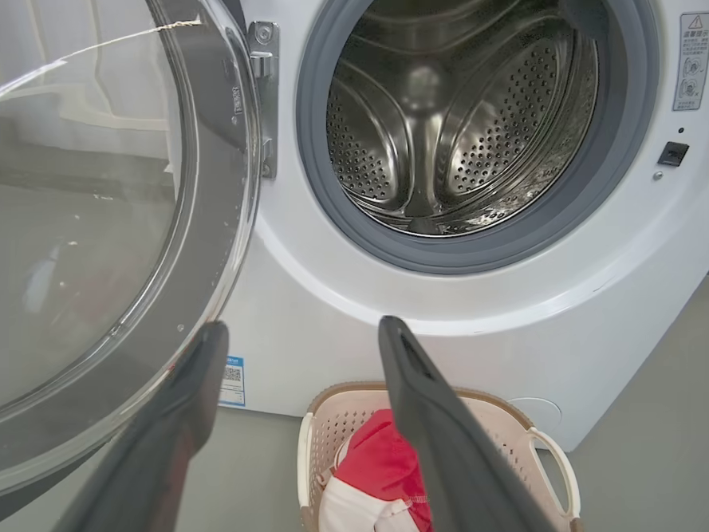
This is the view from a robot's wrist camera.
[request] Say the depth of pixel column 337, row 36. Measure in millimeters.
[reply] 319mm, roughly.
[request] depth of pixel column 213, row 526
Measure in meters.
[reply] 0.429m or so.
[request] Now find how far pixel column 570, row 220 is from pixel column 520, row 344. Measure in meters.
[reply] Close to 0.159m.
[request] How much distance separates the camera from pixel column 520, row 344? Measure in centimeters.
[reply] It's roughly 49.0cm from the lens.
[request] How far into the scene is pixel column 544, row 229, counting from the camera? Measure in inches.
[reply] Estimated at 16.7in.
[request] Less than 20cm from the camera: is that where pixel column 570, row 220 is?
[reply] no
